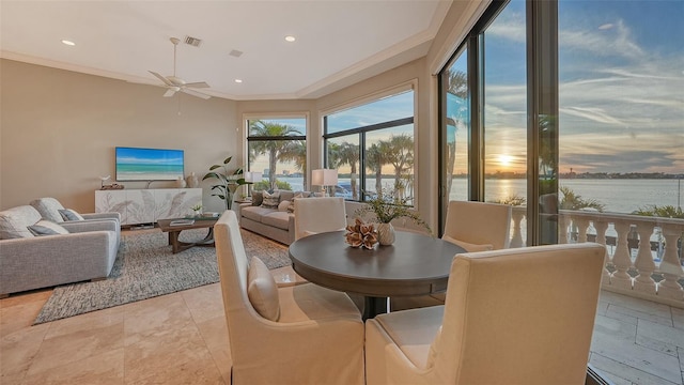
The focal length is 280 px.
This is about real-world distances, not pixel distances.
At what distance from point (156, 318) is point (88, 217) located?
3.25 meters

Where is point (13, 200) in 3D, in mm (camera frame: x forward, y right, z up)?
(4730, -5530, -135)

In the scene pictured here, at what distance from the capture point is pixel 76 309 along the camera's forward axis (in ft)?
7.57

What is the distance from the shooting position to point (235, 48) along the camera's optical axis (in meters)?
4.36

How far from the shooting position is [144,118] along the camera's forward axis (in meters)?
5.86

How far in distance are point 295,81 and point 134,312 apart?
4.95 meters

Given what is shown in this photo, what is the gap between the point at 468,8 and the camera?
2582 mm

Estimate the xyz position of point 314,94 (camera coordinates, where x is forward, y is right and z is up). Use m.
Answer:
(6.43, -0.62, 2.24)

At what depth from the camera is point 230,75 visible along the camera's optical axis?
5.51m

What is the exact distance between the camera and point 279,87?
6270mm

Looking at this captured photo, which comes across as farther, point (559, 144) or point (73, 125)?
point (73, 125)

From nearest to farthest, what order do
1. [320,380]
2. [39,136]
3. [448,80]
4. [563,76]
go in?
[320,380] < [563,76] < [448,80] < [39,136]

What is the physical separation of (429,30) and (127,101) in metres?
5.81

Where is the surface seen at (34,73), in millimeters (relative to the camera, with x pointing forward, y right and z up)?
(4832, -5282, 2048)

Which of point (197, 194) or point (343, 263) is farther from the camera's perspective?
point (197, 194)

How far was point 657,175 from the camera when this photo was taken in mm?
1129

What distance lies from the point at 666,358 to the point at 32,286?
4.46 m

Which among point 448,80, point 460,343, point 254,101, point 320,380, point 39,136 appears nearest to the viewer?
point 460,343

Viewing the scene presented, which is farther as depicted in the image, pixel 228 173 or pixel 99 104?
pixel 228 173

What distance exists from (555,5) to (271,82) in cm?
524

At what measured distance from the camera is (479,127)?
9.20 ft

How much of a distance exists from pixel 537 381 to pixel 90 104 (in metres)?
7.31

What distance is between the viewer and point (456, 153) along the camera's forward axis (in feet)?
11.1
